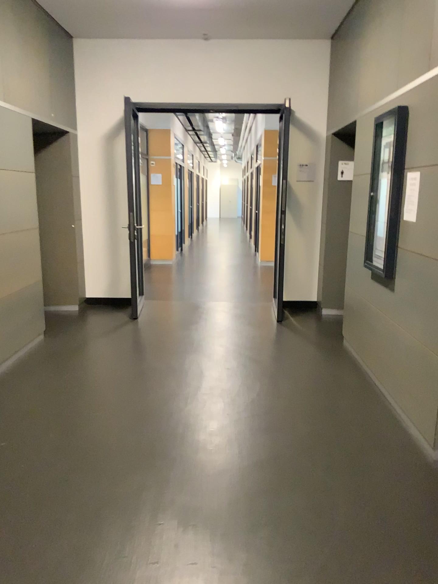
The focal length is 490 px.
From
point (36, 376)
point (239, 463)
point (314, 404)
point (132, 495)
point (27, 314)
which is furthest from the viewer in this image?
point (27, 314)

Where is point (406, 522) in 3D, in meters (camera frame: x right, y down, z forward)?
(0.83, 1.04, 2.17)

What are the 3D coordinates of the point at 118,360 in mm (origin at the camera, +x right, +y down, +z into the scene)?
(-865, 599, 4148)

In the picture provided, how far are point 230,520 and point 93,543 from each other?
591mm

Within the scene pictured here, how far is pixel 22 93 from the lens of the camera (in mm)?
4156

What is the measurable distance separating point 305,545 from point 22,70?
4.16 meters

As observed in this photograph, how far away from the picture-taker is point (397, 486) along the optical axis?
243 cm

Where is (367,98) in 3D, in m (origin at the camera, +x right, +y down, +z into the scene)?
(1.18, -1.54, 3.88)

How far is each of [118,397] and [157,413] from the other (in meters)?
0.39

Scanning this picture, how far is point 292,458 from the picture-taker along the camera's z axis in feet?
8.73

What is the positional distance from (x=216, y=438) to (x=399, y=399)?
4.01 ft

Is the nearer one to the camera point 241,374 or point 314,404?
point 314,404

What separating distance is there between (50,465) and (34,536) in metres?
0.55

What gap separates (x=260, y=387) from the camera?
3629mm

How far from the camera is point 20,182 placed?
163 inches

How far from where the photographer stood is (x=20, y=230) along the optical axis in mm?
4188

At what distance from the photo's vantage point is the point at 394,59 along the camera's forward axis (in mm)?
3262

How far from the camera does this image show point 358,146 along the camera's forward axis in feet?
13.6

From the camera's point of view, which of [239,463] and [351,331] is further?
[351,331]

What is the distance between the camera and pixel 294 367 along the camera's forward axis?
4062 millimetres

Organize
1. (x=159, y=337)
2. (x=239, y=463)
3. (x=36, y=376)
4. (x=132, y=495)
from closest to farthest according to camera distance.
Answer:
1. (x=132, y=495)
2. (x=239, y=463)
3. (x=36, y=376)
4. (x=159, y=337)

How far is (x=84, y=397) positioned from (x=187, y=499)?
140 cm

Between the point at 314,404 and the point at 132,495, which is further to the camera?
the point at 314,404
